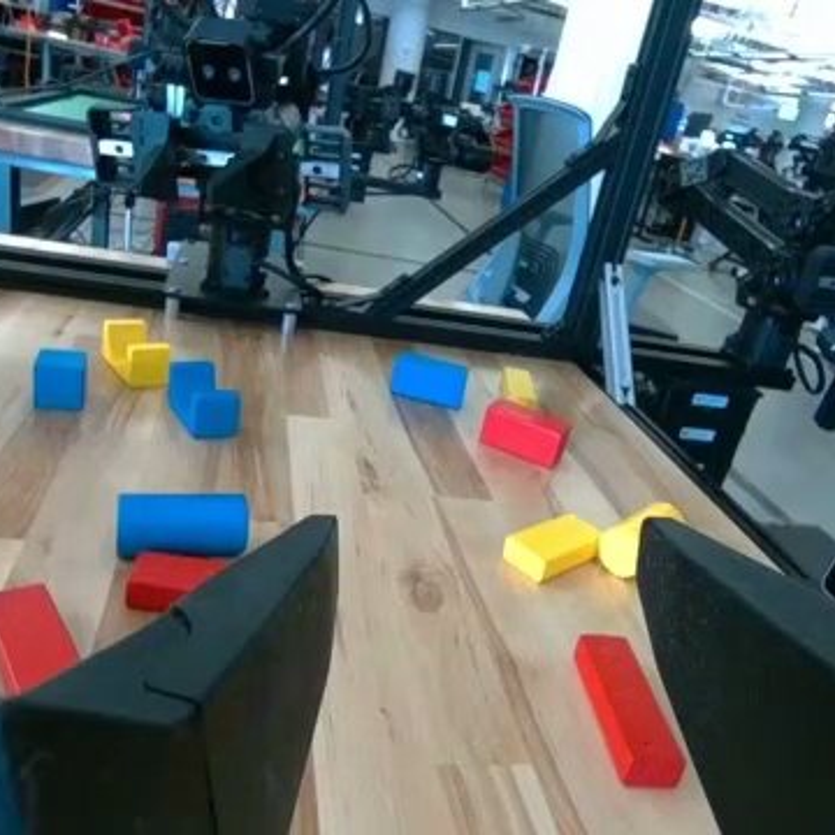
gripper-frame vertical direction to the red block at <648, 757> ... down
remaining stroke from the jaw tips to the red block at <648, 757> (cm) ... 14
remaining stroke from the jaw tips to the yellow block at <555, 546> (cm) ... 29
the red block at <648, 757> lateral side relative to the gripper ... right
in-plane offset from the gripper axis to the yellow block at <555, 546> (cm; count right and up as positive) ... [+6, -16]
